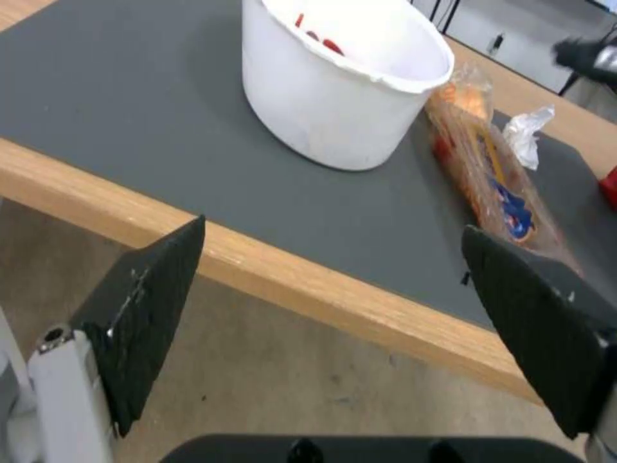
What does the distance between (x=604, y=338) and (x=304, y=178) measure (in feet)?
0.810

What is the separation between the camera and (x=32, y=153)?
228mm

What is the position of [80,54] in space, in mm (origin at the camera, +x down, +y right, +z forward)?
(-126, -211, 291)

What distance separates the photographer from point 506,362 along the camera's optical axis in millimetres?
254

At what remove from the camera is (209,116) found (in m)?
0.303

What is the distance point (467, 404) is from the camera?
1.069 m

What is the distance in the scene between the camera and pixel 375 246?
0.281 meters

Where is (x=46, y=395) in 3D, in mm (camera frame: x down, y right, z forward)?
(24, -51, 61)

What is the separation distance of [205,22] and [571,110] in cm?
82.7

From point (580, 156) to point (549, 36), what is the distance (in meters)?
2.853

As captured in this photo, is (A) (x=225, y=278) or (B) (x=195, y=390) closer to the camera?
(A) (x=225, y=278)

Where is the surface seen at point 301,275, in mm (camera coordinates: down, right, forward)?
(24, -4, 241)

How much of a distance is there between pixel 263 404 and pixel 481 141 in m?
0.741

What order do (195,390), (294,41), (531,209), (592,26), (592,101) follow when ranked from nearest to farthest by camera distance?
1. (294,41)
2. (531,209)
3. (195,390)
4. (592,101)
5. (592,26)

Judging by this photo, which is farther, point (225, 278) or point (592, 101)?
point (592, 101)

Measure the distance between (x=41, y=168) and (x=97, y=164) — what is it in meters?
0.034

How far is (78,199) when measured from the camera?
8.70 inches

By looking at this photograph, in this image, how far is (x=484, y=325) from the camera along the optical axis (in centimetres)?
26.9

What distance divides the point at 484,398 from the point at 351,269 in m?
1.118

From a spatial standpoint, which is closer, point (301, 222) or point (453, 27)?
point (301, 222)

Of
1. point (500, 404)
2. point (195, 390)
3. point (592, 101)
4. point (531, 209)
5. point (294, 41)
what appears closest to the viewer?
point (294, 41)

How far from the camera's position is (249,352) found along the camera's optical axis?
3.093 feet

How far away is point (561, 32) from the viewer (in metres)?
2.623
